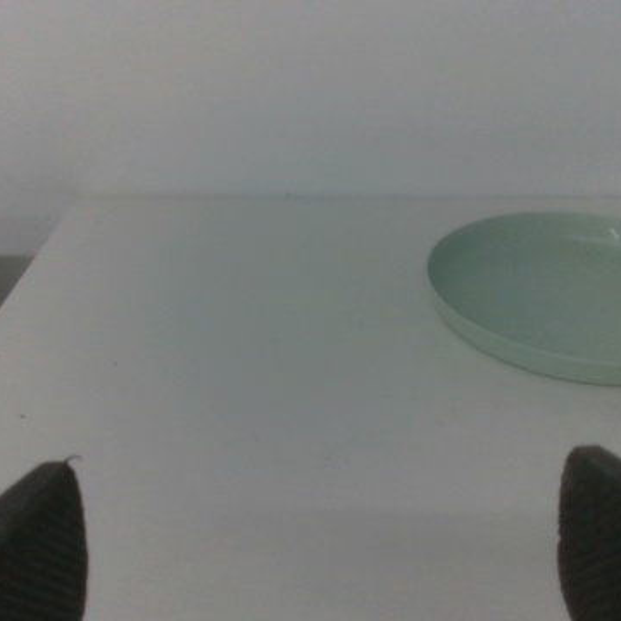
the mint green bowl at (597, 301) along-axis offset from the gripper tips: 34.5 centimeters
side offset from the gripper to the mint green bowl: 17.9 centimeters to the right
